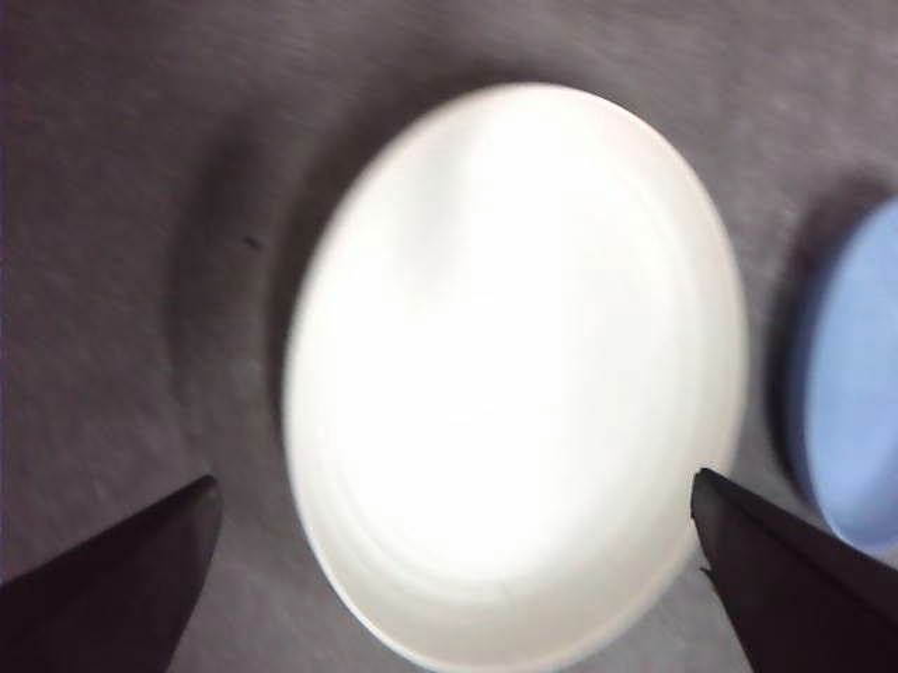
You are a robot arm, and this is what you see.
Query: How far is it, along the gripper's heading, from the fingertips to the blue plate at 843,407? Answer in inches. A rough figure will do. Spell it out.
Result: Nine inches.
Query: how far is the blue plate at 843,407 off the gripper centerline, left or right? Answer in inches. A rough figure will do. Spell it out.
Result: Right by nine inches.
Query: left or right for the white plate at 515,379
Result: Right.
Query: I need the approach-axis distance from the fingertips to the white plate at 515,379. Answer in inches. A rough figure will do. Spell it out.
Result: Five inches.
